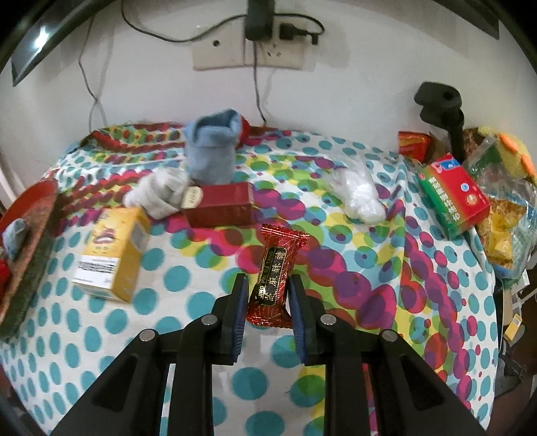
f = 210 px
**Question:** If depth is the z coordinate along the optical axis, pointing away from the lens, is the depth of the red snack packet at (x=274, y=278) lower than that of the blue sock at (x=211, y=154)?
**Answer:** yes

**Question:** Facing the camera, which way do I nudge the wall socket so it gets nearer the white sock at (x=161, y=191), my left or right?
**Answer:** right

